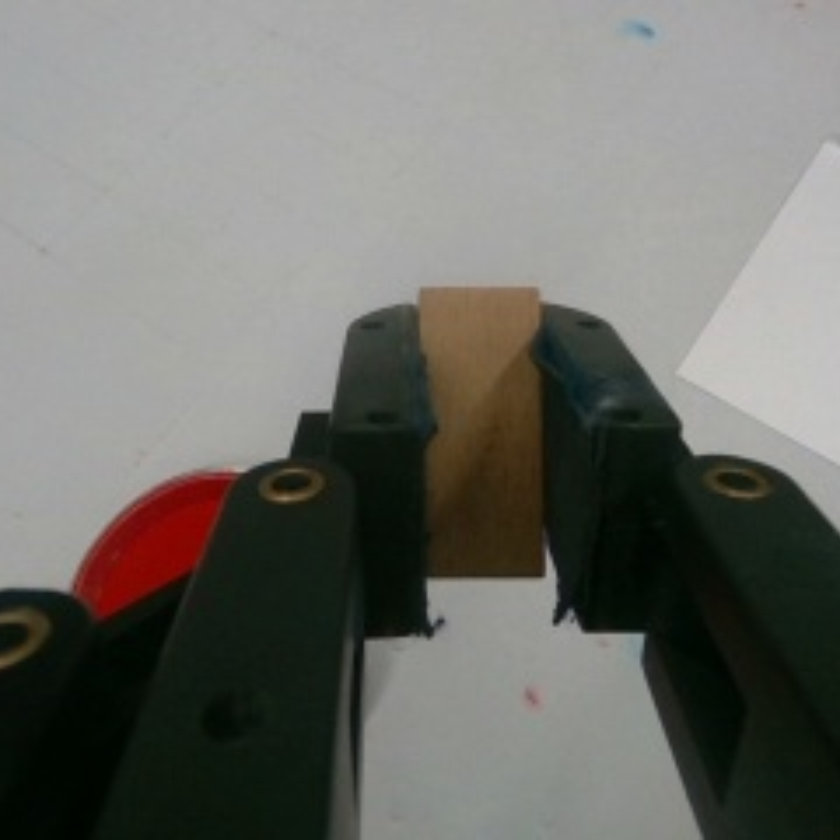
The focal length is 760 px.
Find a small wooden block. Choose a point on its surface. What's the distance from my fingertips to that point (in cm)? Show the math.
Where the fingertips would meet: pixel (468, 387), depth ≈ 10.8 cm
Small wooden block: pixel (484, 428), depth ≈ 10.3 cm
Forward = object depth - fingertip depth = 10.3 - 10.8 = -0.5 cm
Right of the fingertips ≈ 0.2 cm
Down from the fingertips ≈ 0.6 cm
Straight-line distance = √(forward² + right² + down²) = √((-0.5)² + 0.2² + 0.6²) = 0.8 cm
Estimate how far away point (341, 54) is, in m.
0.285
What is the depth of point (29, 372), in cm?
24.2
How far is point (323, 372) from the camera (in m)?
0.235
